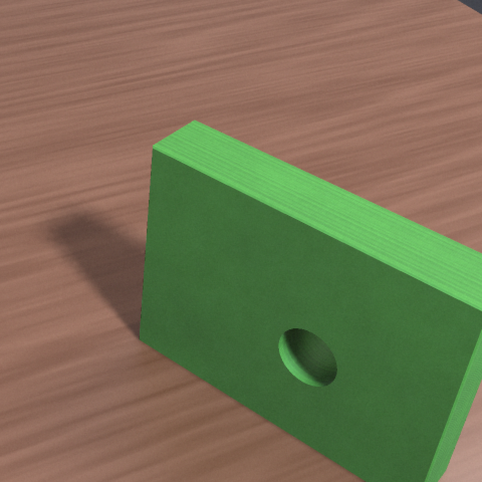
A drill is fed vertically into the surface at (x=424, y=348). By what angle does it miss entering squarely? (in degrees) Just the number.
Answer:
90
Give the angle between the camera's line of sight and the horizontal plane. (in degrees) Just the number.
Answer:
37
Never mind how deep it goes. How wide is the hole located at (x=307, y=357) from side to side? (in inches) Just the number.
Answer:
0.8
